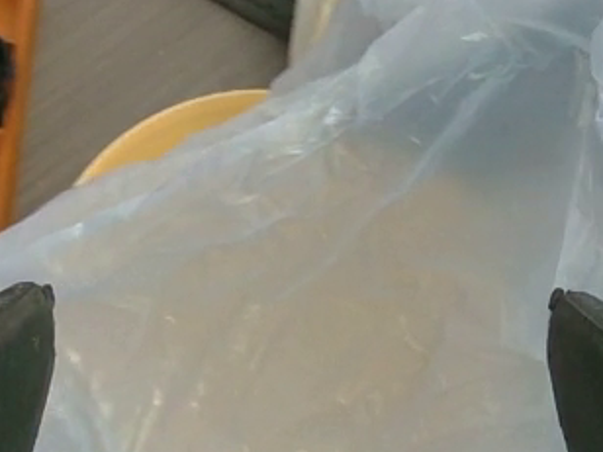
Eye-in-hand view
Out of the spot at (584,306) and the spot at (130,51), which is closer in?
the spot at (584,306)
What is the distance between the camera and the spot at (588,316)? Measure in mm.
127 mm
Give me the depth of the spot at (87,104). Measure in mm.
725 mm
How far back from the lens is the spot at (42,137)? Measure in mm.
704 mm
Along the viewing direction, how far away is the spot at (65,73)? Measure in mm.
735 mm
